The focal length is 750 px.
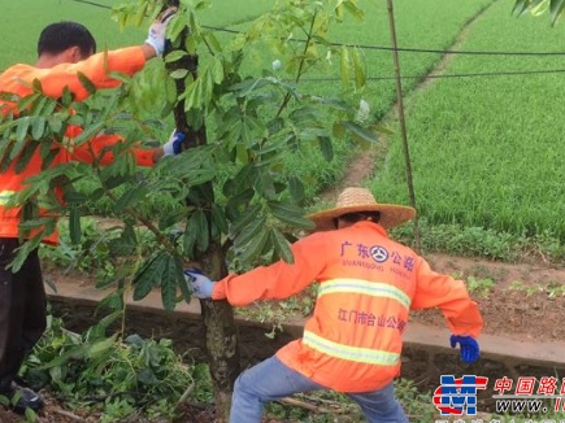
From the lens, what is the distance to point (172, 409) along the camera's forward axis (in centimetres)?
308

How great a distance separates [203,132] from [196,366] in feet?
4.90

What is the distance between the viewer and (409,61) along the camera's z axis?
11.3 m

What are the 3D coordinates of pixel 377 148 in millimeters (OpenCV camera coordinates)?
(910, -607, 7301)

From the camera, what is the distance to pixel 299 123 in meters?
2.27

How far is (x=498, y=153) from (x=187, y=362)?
11.9 ft

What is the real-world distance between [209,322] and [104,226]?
2736 millimetres

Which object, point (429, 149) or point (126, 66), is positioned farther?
point (429, 149)

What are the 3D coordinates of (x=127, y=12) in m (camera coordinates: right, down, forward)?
(-0.48, -0.62, 2.29)

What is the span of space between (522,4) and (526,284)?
3.00 meters

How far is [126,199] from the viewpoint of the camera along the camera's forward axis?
2.26m

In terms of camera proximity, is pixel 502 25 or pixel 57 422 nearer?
pixel 57 422

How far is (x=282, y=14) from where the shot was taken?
2.30 meters

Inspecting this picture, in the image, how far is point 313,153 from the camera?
654 centimetres

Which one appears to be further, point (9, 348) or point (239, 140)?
point (9, 348)

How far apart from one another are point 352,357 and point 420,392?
1661mm

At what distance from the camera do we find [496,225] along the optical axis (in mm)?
5151

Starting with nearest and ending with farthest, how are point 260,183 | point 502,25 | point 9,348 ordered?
point 260,183 < point 9,348 < point 502,25

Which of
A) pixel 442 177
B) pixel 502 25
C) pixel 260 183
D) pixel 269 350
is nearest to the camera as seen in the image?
pixel 260 183

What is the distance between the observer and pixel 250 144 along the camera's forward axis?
2156 millimetres

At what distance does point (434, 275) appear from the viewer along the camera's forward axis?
8.19ft

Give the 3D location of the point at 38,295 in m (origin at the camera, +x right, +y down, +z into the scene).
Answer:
(-0.99, 0.34, 2.98)

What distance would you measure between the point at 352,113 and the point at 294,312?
2.08 metres
